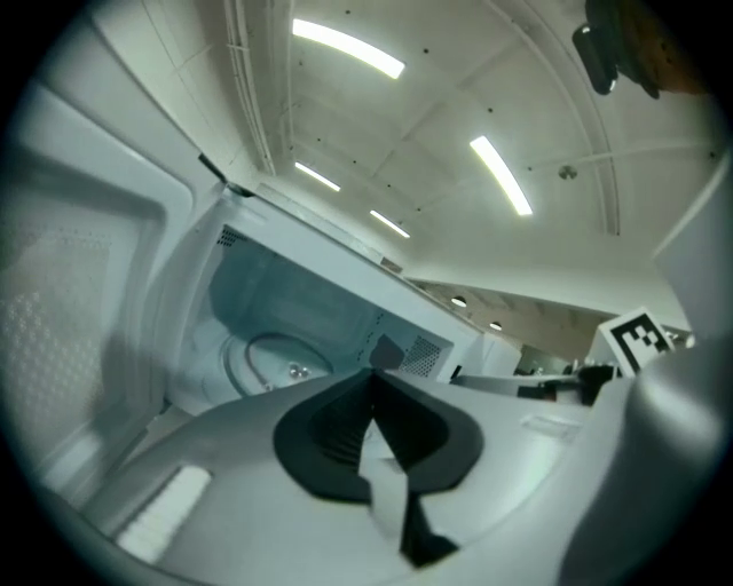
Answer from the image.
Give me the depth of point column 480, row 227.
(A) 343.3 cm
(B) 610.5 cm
A
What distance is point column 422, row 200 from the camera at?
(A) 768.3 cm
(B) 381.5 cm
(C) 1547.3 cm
B
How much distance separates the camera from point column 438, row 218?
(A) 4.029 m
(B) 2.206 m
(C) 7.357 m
A
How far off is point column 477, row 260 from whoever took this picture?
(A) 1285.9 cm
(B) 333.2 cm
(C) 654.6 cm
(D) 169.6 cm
B
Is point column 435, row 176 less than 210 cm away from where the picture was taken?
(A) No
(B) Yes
A
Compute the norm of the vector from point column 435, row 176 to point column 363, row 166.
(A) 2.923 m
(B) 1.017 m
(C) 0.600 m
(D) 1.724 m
D
